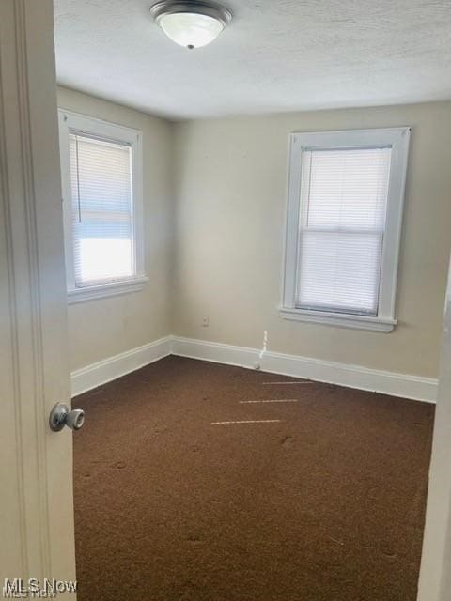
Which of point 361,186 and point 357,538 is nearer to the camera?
point 357,538

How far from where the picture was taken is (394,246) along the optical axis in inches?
140

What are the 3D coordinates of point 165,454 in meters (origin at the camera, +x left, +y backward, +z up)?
(0.38, -2.73, -0.99)

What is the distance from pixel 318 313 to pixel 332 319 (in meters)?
0.14

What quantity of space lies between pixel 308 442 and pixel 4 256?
8.31 feet

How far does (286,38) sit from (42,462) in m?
2.19

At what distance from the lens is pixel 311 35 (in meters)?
2.11

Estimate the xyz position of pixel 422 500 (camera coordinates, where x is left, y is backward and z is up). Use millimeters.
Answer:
(-1075, -2330, -1095)

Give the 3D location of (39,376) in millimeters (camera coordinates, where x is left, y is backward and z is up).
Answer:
(425, -978, -173)

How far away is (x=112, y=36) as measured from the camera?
219 cm

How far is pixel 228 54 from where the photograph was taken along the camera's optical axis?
2408mm

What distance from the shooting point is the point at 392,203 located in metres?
3.50

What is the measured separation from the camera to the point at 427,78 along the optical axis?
274 cm

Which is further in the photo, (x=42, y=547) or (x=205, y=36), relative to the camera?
(x=205, y=36)

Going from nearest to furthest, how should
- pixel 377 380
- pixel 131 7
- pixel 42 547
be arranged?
pixel 42 547
pixel 131 7
pixel 377 380

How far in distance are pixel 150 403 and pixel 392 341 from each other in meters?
2.11

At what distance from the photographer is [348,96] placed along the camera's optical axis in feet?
10.6

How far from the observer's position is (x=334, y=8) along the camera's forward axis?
184 cm

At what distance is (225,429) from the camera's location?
308cm

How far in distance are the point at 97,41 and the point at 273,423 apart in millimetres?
2682

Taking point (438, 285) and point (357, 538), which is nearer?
point (357, 538)

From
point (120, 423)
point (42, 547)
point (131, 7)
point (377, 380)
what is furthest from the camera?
point (377, 380)

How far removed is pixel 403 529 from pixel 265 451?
3.08 feet
